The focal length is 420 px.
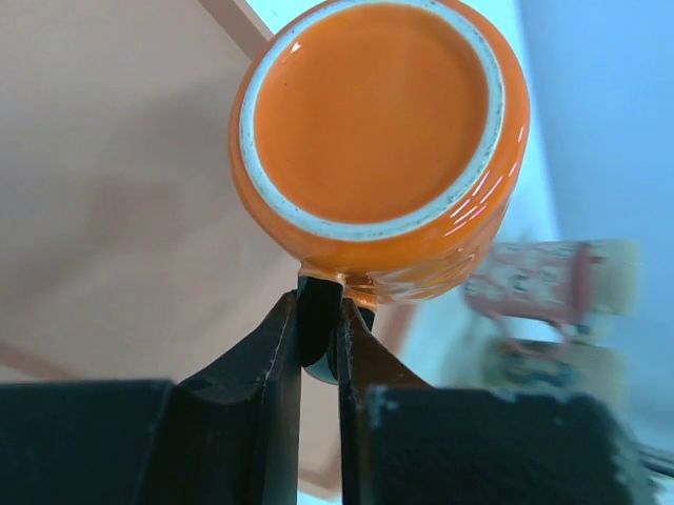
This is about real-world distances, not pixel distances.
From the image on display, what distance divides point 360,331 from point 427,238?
29 millimetres

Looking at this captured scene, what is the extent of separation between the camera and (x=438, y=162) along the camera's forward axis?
0.344 feet

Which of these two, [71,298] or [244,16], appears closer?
[71,298]

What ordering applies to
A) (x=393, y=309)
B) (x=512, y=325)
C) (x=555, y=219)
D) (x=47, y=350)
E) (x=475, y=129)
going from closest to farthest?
(x=475, y=129), (x=47, y=350), (x=393, y=309), (x=512, y=325), (x=555, y=219)

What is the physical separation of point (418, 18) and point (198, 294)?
19.1 cm

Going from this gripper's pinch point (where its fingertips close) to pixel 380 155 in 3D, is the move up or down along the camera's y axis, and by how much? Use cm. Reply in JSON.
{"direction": "up", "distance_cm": 4.4}

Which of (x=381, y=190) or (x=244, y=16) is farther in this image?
(x=244, y=16)

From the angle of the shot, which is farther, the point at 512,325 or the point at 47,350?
the point at 512,325

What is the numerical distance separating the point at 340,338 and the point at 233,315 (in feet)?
0.58

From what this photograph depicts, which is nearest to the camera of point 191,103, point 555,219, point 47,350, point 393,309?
point 47,350

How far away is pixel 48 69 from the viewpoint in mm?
190

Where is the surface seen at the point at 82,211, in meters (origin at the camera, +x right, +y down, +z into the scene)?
(-0.124, -0.022, 0.201)

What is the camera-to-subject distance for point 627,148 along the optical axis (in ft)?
2.01

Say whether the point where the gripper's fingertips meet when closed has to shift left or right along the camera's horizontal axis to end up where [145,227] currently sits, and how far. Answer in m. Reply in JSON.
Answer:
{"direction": "left", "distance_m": 0.097}

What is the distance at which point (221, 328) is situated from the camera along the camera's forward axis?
257 mm

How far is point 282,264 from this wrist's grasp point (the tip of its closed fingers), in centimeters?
14.2

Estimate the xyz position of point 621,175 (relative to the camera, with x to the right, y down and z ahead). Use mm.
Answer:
(445, -127, 634)

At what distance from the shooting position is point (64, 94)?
194 millimetres

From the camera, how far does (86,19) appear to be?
19.9cm

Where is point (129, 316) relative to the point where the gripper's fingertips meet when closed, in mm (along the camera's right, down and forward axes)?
(-104, 14, 69)

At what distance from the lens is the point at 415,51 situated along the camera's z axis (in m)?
0.11

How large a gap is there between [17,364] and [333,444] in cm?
22.1

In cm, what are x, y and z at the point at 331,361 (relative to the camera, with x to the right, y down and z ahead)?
(-0.1, 3.2, 12.5)

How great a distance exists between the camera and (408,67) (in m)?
0.11

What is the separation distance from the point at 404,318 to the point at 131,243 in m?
0.23

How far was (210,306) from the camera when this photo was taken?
0.824 feet
